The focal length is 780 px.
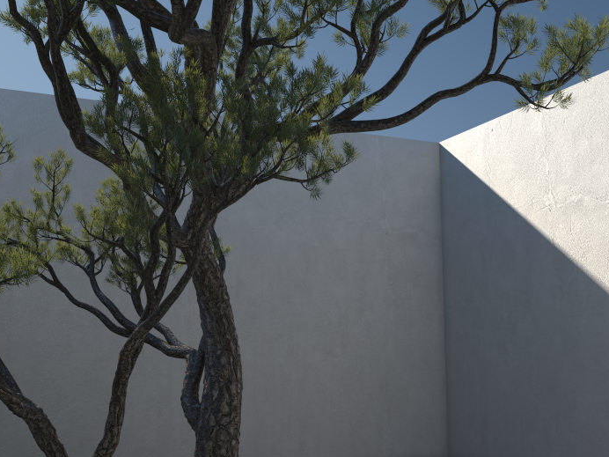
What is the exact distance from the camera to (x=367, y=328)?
6391 mm

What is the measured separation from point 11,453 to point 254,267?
7.24 feet

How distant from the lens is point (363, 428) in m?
6.23

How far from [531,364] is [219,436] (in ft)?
12.3

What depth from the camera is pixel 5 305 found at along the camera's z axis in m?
5.17

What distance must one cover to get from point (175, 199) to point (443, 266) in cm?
484

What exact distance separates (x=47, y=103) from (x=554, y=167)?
3.63 metres

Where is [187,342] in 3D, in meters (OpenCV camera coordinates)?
(-0.86, 0.84, 5.69)

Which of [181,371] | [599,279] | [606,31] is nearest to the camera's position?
[606,31]

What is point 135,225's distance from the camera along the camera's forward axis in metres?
2.45

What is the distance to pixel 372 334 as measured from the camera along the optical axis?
21.0 feet

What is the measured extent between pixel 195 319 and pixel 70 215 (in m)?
1.16

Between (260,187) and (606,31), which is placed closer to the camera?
(606,31)

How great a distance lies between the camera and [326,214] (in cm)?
639

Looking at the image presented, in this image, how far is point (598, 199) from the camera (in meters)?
5.33

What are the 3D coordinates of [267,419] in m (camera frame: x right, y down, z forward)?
(-0.29, 1.47, 5.87)

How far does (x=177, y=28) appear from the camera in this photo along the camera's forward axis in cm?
209

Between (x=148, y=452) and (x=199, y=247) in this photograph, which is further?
(x=148, y=452)

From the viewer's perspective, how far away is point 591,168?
17.7 ft

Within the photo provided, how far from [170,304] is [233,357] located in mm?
595

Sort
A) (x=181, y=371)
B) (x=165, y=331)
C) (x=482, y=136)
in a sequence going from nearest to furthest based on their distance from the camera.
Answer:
(x=165, y=331) < (x=181, y=371) < (x=482, y=136)

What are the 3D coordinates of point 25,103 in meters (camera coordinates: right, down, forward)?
(-1.93, -0.86, 5.46)

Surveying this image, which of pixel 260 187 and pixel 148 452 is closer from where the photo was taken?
pixel 148 452
